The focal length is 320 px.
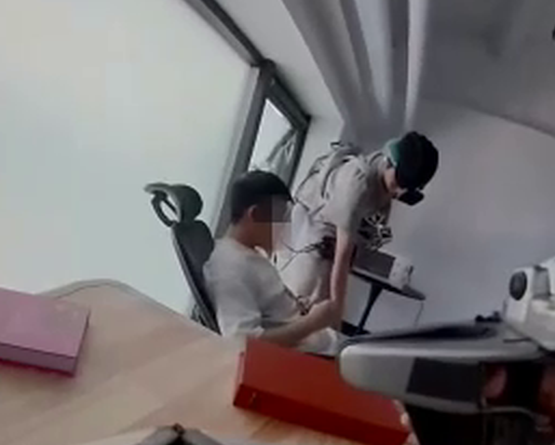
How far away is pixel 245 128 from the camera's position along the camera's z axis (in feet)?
6.057

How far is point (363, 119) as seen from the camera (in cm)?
317.5

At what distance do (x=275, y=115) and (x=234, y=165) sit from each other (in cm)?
83.1

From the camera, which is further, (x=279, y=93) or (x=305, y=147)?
(x=305, y=147)

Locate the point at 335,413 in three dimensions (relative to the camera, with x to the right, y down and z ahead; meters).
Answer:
(0.090, 0.250, 0.406)

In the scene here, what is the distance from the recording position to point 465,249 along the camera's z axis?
2851 mm

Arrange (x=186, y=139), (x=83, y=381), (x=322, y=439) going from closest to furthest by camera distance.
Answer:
1. (x=83, y=381)
2. (x=322, y=439)
3. (x=186, y=139)

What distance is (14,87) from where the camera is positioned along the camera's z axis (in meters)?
0.666

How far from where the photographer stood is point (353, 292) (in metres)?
2.931

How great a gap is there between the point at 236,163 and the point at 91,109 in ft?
3.275

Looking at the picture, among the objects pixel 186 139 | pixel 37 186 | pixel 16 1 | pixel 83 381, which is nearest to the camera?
pixel 83 381

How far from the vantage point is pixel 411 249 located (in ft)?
9.991

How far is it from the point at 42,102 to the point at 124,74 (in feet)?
1.138

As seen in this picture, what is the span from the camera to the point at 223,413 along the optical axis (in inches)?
14.50

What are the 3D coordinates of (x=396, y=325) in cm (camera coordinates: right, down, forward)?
(103.9, 83.9, 276.9)

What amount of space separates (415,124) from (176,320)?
3.024m

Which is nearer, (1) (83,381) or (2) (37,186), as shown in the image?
(1) (83,381)

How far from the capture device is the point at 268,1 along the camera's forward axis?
123.2 centimetres

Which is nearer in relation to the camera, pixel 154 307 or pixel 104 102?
pixel 154 307

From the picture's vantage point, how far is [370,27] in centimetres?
162.4

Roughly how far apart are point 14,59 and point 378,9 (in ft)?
4.935

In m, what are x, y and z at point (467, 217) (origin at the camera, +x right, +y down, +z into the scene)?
(1.687, -0.078, 2.910)

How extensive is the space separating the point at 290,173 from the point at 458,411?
2998 mm
